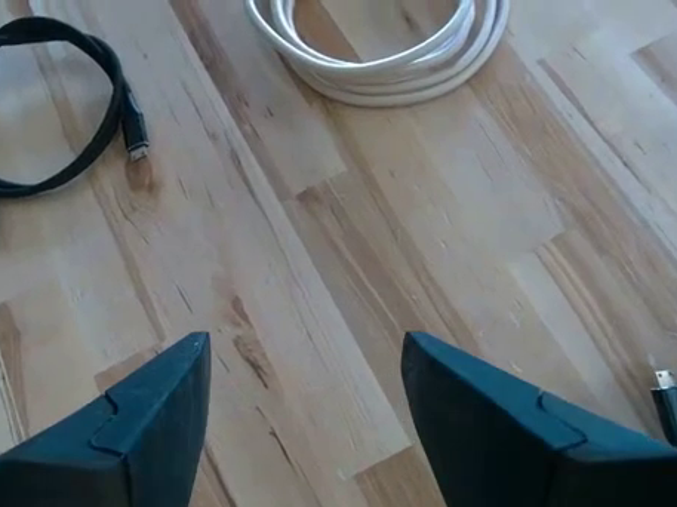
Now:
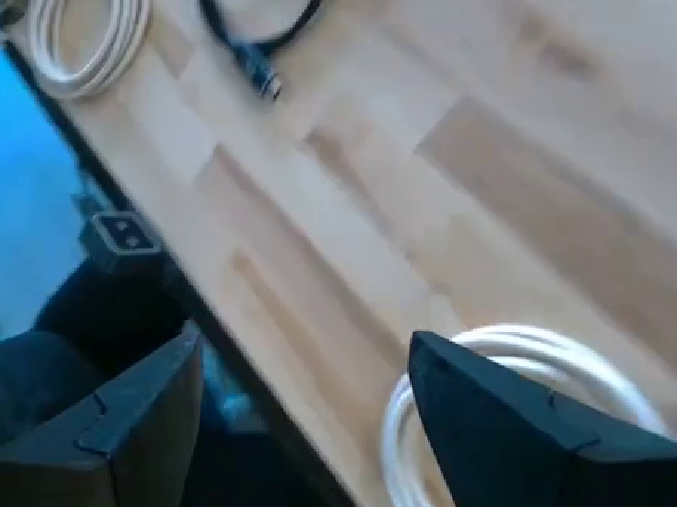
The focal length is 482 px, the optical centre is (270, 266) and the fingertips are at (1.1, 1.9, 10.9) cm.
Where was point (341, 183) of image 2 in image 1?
[3, 378]
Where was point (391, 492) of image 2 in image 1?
out of view
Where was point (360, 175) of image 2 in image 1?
[27, 379]
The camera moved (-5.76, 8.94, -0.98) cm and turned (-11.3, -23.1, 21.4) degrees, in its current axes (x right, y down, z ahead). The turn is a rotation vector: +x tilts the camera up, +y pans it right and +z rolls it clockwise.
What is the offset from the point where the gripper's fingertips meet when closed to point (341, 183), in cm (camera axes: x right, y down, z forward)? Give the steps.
In image 1: (3, 378)
Lens distortion: small
With the camera's turn undone = (3, 378) rotated by (11.3, 23.1, -21.4) degrees = (255, 319)
Parallax in y = 319 - 183 = 136 px
Pixels from centre = 319 - 266 = 53 px
Depth = (focal length * move down - pixels from centre * move ahead) / parallax = (482 * 8.94 - 53 * (-0.98)) / 136 = (4309.08 - (-51.94)) / 136 = 4361.02 / 136 = 32.1 cm
Right of the camera = (x - centre x) * depth / focal length = (341 - 270) * 32.1 / 482 = 4.7 cm
Down from the camera = (y - centre y) * depth / focal length = (183 - 266) * 32.1 / 482 = -5.5 cm
Offset = (right, down, depth) - fingertips = (4.7, -5.5, 32.1) - (1.1, 1.9, 10.9) = (3.6, -7.4, 21.2) cm
Is that point where the fingertips would close? no
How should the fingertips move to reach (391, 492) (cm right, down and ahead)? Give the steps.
In image 1: out of view, so can't triangulate
Depth: about 29.5 cm
Right of the camera: about 7.5 cm
Down from the camera: about 14.0 cm
Offset = (right, down, depth) - fingertips = (7.5, 14.0, 29.5) - (1.1, 1.9, 10.9) = (6.4, 12.1, 18.6) cm
Is that point where the fingertips would close? no
